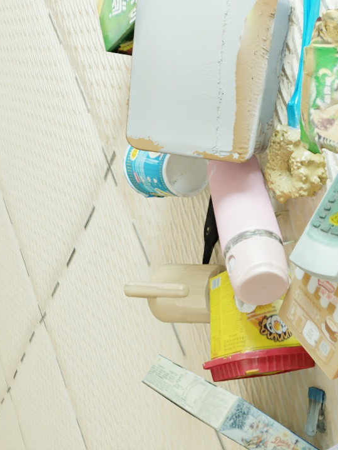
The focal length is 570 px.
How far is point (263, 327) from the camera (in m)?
0.622
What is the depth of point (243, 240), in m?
0.604
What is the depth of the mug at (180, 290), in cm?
76.6
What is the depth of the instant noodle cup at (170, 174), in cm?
77.3
